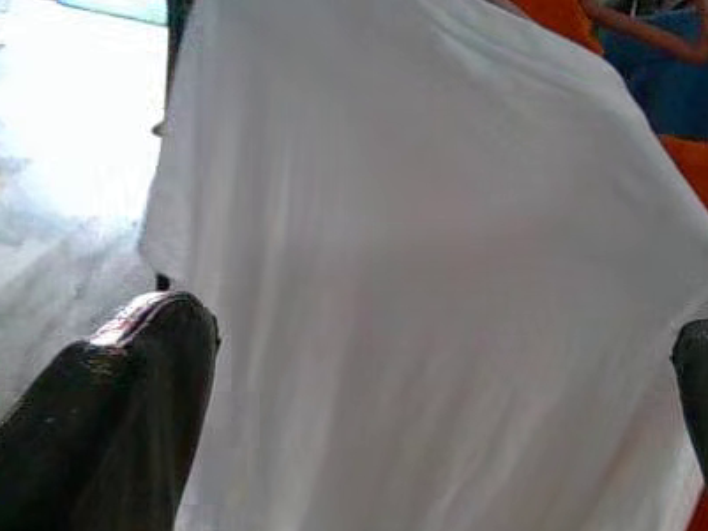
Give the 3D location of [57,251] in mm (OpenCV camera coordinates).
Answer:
(-538, -24, 1316)

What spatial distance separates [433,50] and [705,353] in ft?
0.831

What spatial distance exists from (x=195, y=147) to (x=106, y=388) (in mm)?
432

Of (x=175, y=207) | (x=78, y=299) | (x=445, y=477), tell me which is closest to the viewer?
(x=445, y=477)

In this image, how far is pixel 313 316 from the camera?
1.536 ft

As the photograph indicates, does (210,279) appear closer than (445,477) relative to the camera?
No

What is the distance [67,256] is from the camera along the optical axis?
1.307 m

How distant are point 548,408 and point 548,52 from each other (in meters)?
0.162

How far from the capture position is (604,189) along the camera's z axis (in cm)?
29.2

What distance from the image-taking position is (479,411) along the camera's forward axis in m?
0.376

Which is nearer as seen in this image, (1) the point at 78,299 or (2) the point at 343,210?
(2) the point at 343,210

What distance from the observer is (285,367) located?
1.680 ft

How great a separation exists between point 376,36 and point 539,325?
0.157 metres

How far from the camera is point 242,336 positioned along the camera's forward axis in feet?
1.759

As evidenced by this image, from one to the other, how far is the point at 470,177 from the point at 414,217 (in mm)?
45

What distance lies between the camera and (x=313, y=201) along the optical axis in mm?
428

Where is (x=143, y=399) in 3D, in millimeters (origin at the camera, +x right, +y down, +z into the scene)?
(-22, 14, 74)

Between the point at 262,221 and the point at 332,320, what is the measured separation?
80mm

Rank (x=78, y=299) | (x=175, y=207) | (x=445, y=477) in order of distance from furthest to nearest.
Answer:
(x=78, y=299), (x=175, y=207), (x=445, y=477)

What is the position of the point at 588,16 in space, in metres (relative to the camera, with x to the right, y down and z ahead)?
(0.116, -0.123, 0.359)

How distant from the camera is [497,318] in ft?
1.158

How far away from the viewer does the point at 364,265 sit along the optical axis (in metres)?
0.414
